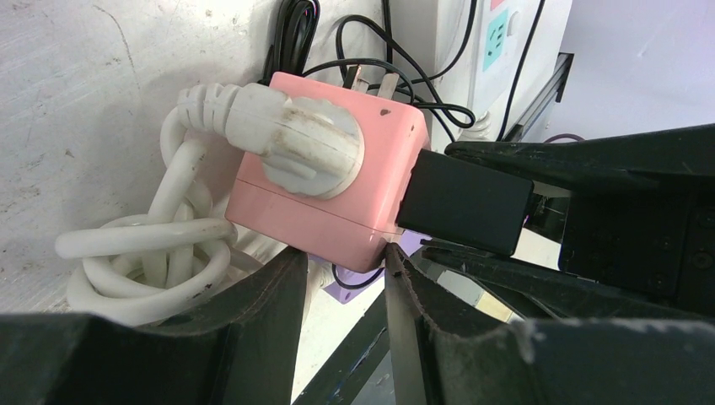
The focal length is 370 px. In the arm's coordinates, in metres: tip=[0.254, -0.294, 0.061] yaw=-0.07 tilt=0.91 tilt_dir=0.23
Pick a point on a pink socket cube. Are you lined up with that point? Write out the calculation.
Pink socket cube: at (341, 228)
Spot straight below the gripper: (256, 197)
Error right in the picture ≈ -0.011 m (as if seen from straight overhead; perspective puts the point's pixel right of the landing spot)
Error up in the picture ≈ 0.023 m (as if seen from straight overhead; perspective puts the point's pixel below the landing spot)
Picture right, in the arm's axes = (cos(yaw), sin(yaw)) = (cos(-0.07), sin(-0.07)) = (0.998, -0.070)
Picture up, in the arm's axes = (-sin(yaw), cos(yaw)) = (0.070, 0.998)
Move = error right · picture right + error up · picture up = -0.011 · (0.998, -0.070) + 0.023 · (0.070, 0.998) = (-0.009, 0.024) m
Goal = tip + move = (0.254, -0.294) + (-0.009, 0.024) = (0.245, -0.270) m
Length of the move = √((-0.009)² + 0.024²) = 0.026 m
Lined up (within 0.02 m)? 0.026 ≥ 0.02, so no
